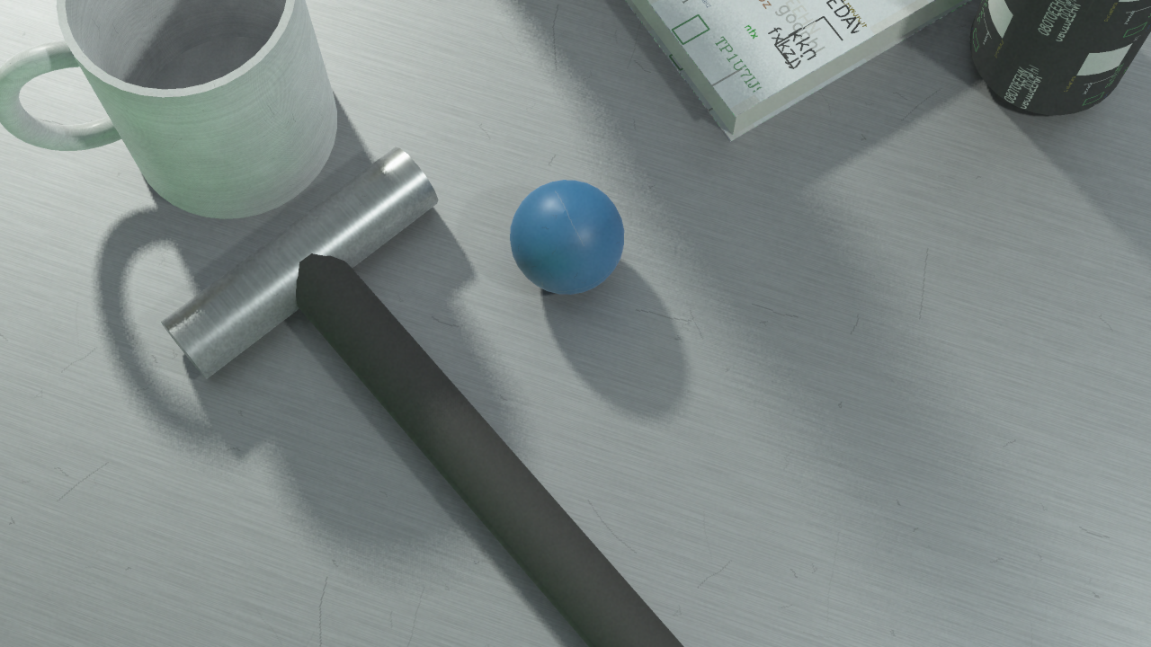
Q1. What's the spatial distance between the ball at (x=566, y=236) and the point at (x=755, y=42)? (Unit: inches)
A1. approximately 4.7 inches

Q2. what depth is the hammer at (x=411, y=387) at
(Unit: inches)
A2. approximately 22.9 inches

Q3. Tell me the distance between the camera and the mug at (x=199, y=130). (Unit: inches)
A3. approximately 22.2 inches

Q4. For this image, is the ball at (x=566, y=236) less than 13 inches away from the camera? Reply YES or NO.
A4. NO

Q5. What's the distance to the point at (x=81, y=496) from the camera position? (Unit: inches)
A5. approximately 23.4 inches

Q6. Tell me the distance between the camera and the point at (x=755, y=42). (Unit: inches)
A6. approximately 25.0 inches

